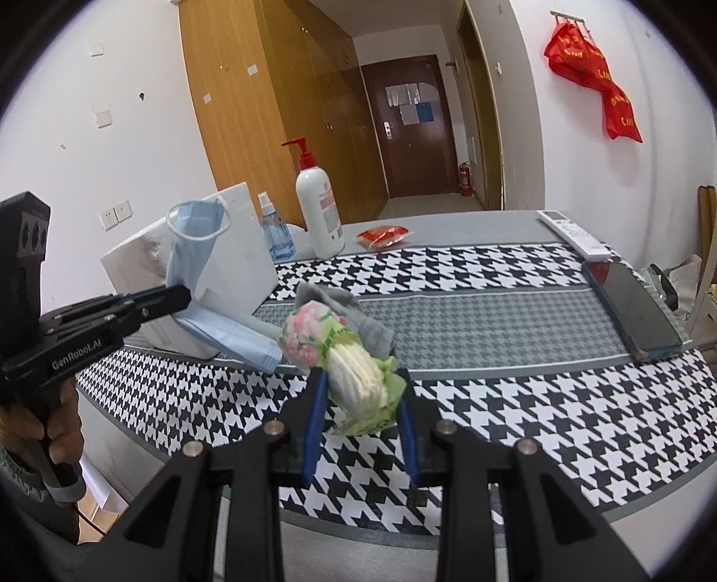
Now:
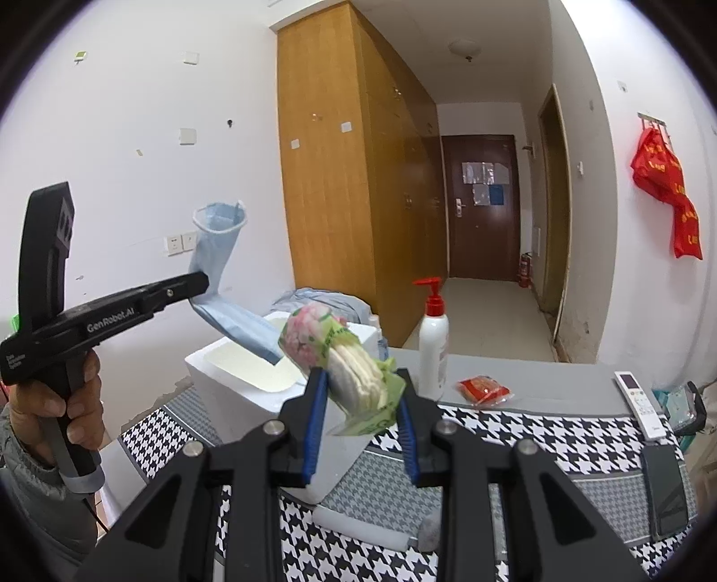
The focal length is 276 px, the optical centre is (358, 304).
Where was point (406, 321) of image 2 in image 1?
hidden
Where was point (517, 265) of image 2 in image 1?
[457, 176]
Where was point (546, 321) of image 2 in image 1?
hidden
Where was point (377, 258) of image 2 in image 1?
hidden
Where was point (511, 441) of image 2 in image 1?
[412, 268]
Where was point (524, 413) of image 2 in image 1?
[428, 247]
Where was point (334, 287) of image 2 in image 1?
hidden
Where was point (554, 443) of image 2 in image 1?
[464, 265]
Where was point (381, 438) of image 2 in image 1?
[278, 292]
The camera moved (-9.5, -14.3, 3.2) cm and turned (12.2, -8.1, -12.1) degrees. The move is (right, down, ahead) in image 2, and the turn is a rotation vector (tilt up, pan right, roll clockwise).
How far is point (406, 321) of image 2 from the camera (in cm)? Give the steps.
In image 1: hidden, so can't triangulate
Estimated depth ≈ 216.1 cm
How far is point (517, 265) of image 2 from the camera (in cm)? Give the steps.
In image 1: (457, 176)
Lens distortion: too large to triangulate
Estimated depth ≈ 331.4 cm
